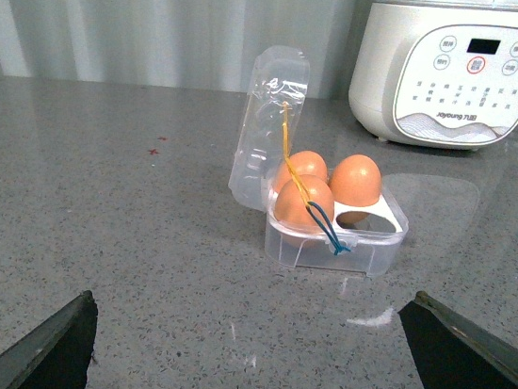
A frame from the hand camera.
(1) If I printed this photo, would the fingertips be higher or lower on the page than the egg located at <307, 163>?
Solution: Lower.
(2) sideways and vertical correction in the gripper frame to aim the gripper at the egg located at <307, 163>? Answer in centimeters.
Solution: Right: 6.1 cm and down: 3.2 cm.
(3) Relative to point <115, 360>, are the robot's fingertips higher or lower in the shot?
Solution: Higher.
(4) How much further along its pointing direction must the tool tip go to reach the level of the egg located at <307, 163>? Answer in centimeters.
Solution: 19.3 cm.
